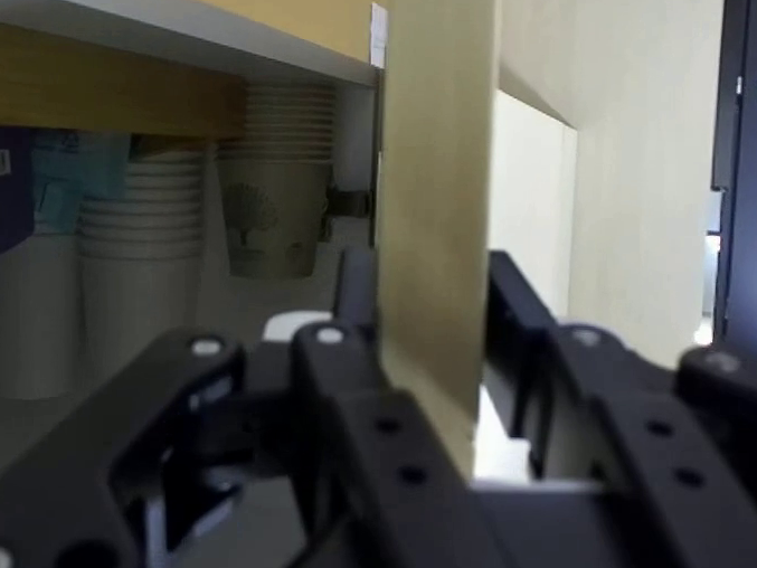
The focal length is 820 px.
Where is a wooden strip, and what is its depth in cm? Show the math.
Location: (444, 34)
Opposite edges: (384, 135), (491, 140)
Span in pixels = sqrt((491 - 384)^2 + (140 - 135)^2) = 107 px
True span: about 1.9 cm
Distance = focal length * true span / span in pixels = 820 * 1.9 / 107 = 14.6 cm
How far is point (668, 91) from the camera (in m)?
2.03
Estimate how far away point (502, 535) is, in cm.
8.9
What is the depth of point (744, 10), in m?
4.82
